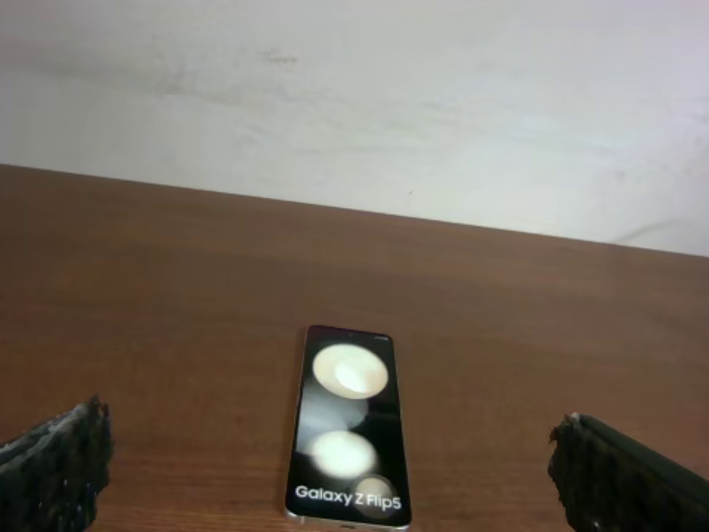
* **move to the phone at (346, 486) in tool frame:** 3 mm right, 163 mm down and 122 mm forward.
